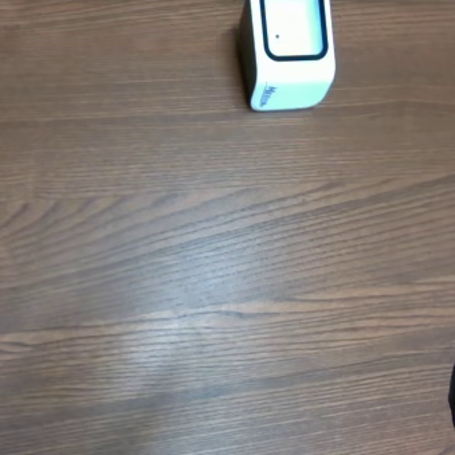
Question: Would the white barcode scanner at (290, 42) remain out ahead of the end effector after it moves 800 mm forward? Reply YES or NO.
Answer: NO

